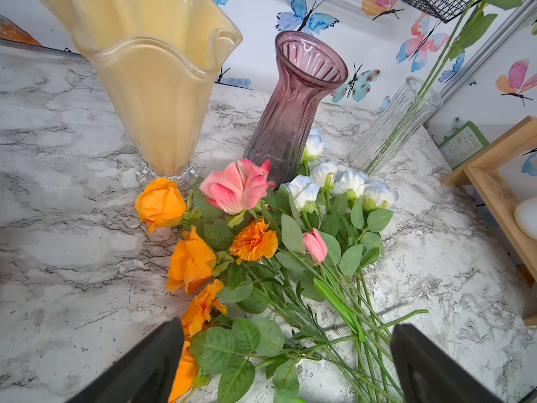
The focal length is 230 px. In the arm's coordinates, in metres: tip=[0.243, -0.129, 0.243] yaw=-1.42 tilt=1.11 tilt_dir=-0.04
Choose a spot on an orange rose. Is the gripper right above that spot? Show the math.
Orange rose: at (161, 206)
Going straight down, the gripper lands at: (225, 357)
Gap right in the image ~ -0.105 m
Gap up in the image ~ 0.154 m
Image right, in the arm's axes = (cos(yaw), sin(yaw)) = (cos(-1.42), sin(-1.42)) = (0.150, -0.989)
Image up, in the arm's axes = (-sin(yaw), cos(yaw)) = (0.989, 0.150)
Move = gap right * image right + gap up * image up = -0.105 * (0.150, -0.989) + 0.154 * (0.989, 0.150) = (0.137, 0.127) m
New position = tip + move = (0.243, -0.129) + (0.137, 0.127) = (0.380, -0.002) m
Distance to move = sqrt(0.137**2 + 0.127**2) = 0.187 m
Lined up (within 0.02 m)? 0.187 >= 0.02, so no
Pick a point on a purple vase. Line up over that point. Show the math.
Purple vase: at (293, 95)
Going straight down, the gripper lands at: (225, 357)
Gap right in the image ~ 0.028 m
Gap up in the image ~ 0.259 m
Image right, in the arm's axes = (cos(yaw), sin(yaw)) = (cos(-1.42), sin(-1.42)) = (0.150, -0.989)
Image up, in the arm's axes = (-sin(yaw), cos(yaw)) = (0.989, 0.150)
Move = gap right * image right + gap up * image up = 0.028 * (0.150, -0.989) + 0.259 * (0.989, 0.150) = (0.260, 0.011) m
New position = tip + move = (0.243, -0.129) + (0.260, 0.011) = (0.503, -0.118) m
Distance to move = sqrt(0.260**2 + 0.011**2) = 0.260 m
Already lined up (within 0.02 m)? 0.260 >= 0.02, so no
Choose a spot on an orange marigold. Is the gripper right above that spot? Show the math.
Orange marigold: at (255, 244)
Going straight down, the gripper lands at: (225, 357)
Gap right in the image ~ 0.014 m
Gap up in the image ~ 0.105 m
Image right, in the arm's axes = (cos(yaw), sin(yaw)) = (cos(-1.42), sin(-1.42)) = (0.150, -0.989)
Image up, in the arm's axes = (-sin(yaw), cos(yaw)) = (0.989, 0.150)
Move = gap right * image right + gap up * image up = 0.014 * (0.150, -0.989) + 0.105 * (0.989, 0.150) = (0.106, 0.002) m
New position = tip + move = (0.243, -0.129) + (0.106, 0.002) = (0.349, -0.127) m
Distance to move = sqrt(0.106**2 + 0.002**2) = 0.106 m
Lined up (within 0.02 m)? 0.106 >= 0.02, so no
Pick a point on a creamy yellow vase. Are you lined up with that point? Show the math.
Creamy yellow vase: at (156, 46)
Going straight down, the gripper lands at: (225, 357)
Gap right in the image ~ -0.100 m
Gap up in the image ~ 0.172 m
Image right, in the arm's axes = (cos(yaw), sin(yaw)) = (cos(-1.42), sin(-1.42)) = (0.150, -0.989)
Image up, in the arm's axes = (-sin(yaw), cos(yaw)) = (0.989, 0.150)
Move = gap right * image right + gap up * image up = -0.100 * (0.150, -0.989) + 0.172 * (0.989, 0.150) = (0.155, 0.125) m
New position = tip + move = (0.243, -0.129) + (0.155, 0.125) = (0.398, -0.004) m
Distance to move = sqrt(0.155**2 + 0.125**2) = 0.199 m
Lined up (within 0.02 m)? 0.199 >= 0.02, so no
